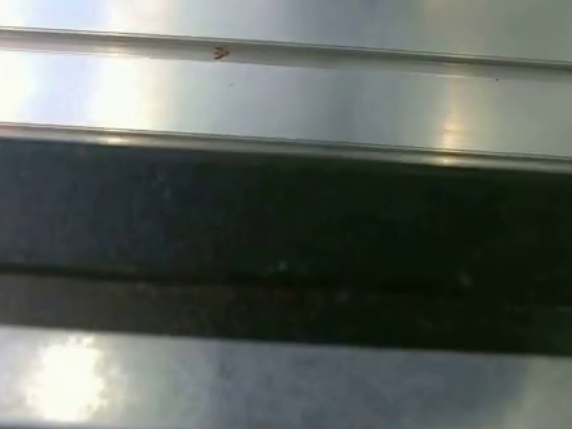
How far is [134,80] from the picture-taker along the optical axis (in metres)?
0.212

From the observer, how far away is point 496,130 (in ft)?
0.724

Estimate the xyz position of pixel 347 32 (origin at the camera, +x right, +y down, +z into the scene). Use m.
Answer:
(0.025, -0.075, 0.216)

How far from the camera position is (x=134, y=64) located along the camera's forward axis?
213 millimetres

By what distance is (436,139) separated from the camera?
21.9 centimetres

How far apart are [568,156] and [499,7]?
6.9 centimetres

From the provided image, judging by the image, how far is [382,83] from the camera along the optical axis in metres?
0.219

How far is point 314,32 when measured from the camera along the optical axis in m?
0.216

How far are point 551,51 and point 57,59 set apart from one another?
205mm

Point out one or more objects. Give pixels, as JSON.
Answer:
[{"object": "case wall", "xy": [255, 219]}]

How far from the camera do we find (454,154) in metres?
0.219

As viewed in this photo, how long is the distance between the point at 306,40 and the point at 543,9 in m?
0.101

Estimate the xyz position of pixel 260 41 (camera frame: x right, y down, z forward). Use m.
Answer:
(-0.011, -0.072, 0.214)

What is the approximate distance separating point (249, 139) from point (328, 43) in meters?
0.051

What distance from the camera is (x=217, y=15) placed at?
213 millimetres
